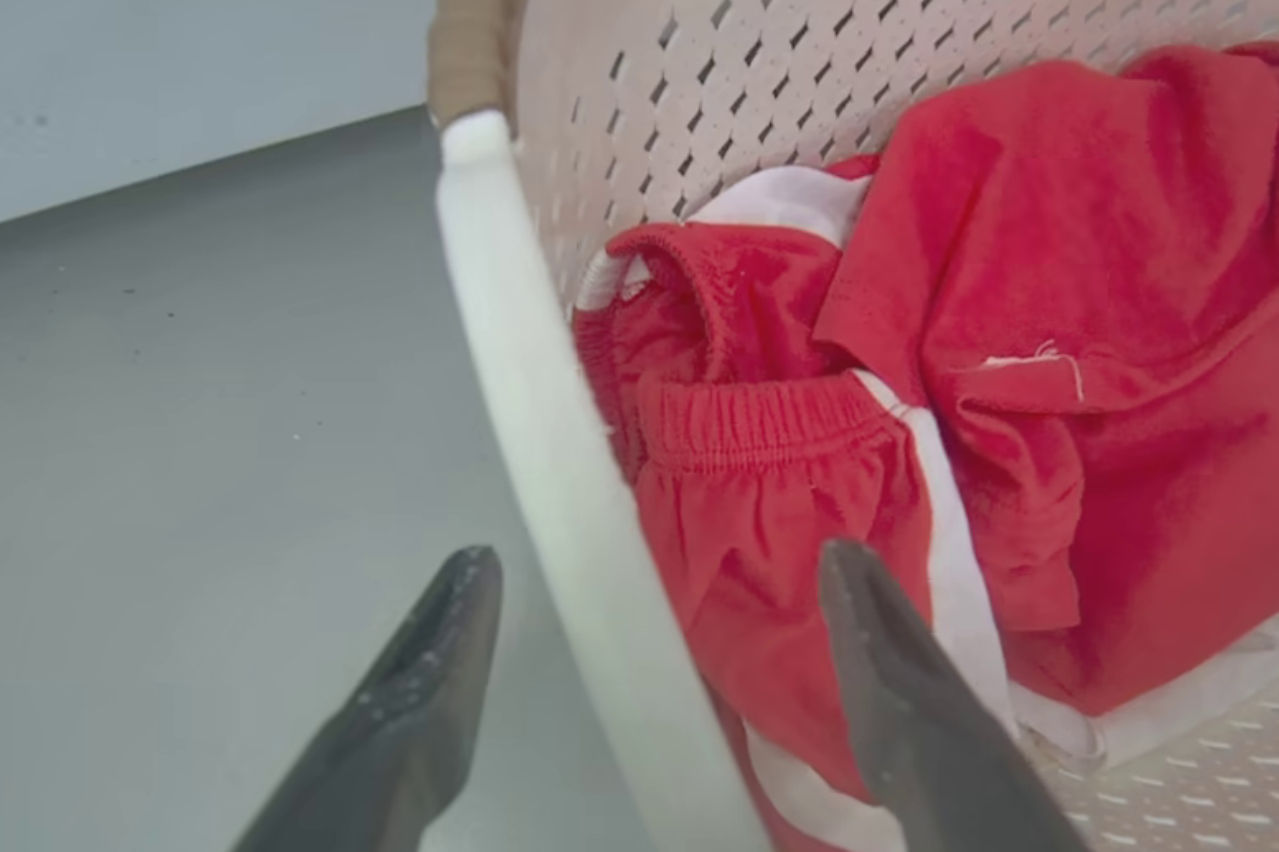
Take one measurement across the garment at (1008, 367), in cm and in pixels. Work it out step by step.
True size ≈ 20.6 cm
Edge pixels: (902, 118), (1168, 740)
Size in pixels = √((1168 − 902)² + (740 − 118)²) = 676 px
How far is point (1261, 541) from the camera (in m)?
0.234
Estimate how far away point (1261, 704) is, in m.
0.245
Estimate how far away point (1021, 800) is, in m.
0.066
